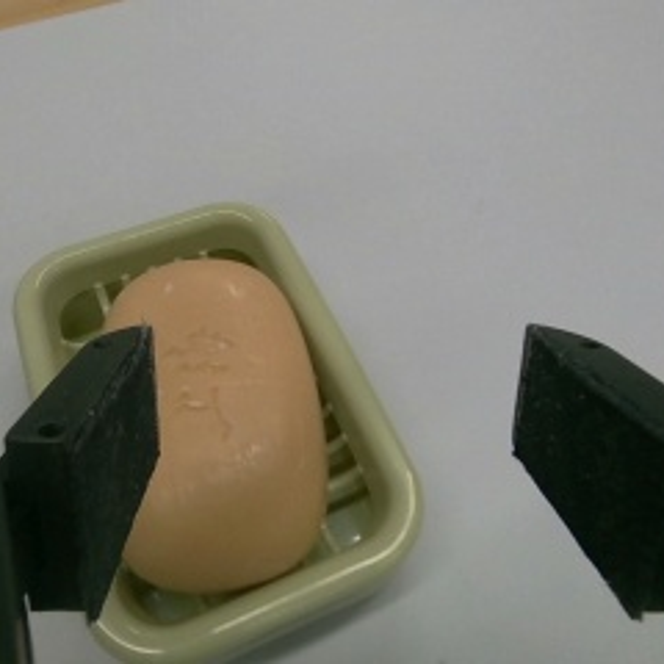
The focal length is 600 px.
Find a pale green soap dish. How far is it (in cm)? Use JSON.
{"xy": [159, 626], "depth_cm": 13.1}
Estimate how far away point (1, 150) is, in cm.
25.0
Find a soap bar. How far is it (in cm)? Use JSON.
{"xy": [228, 527], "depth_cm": 13.7}
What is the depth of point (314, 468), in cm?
14.7
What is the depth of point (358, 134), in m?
0.257
